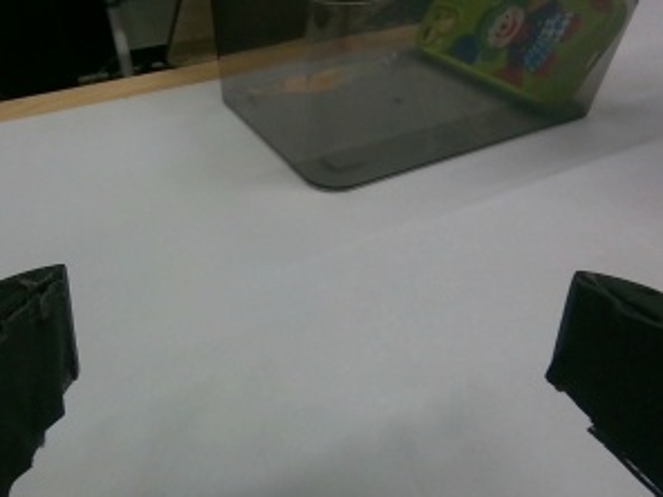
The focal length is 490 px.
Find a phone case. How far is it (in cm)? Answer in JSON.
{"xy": [527, 45], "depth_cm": 27.2}
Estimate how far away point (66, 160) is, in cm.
31.8
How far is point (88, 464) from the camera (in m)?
0.165
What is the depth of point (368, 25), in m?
0.221
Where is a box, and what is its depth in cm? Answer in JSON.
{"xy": [375, 83], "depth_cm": 24.3}
